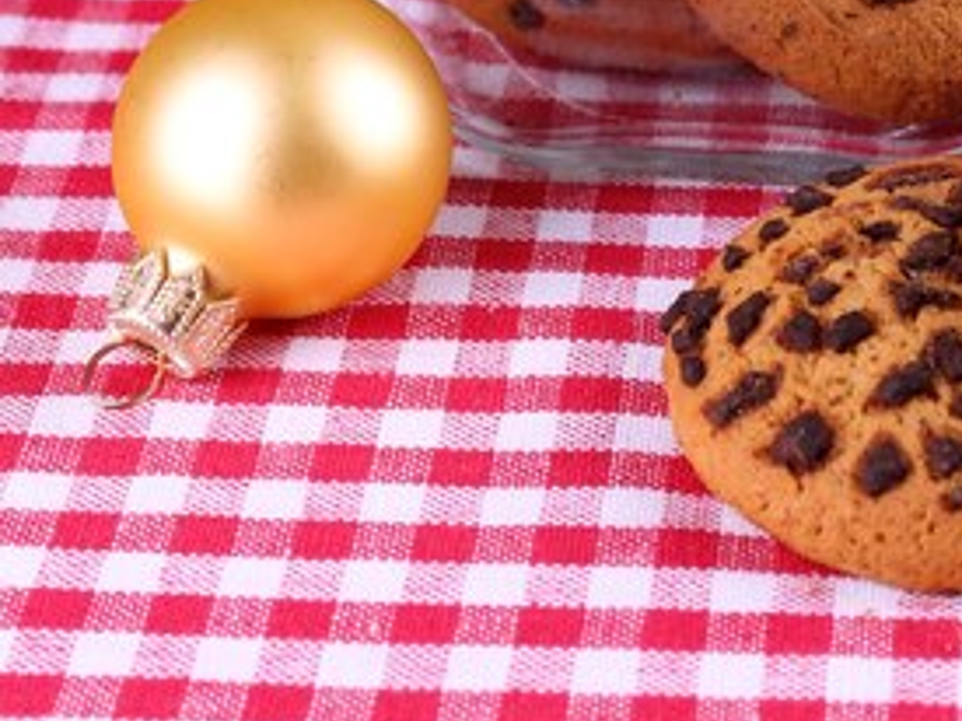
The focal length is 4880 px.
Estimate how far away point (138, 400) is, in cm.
56.0
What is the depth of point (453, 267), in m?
0.583
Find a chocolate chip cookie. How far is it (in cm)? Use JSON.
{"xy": [935, 397], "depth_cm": 52.7}
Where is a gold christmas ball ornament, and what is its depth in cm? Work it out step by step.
Pixel: (267, 166)
Edges: (110, 404), (376, 5)
Size in the image = √((376 - 110)² + (404 - 5)²) = 480 px
Real size ≈ 5.5 cm
Distance = focal length · real size / size in the image = 4880 · 5.5 / 480 = 55.9 cm
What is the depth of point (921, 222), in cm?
54.7
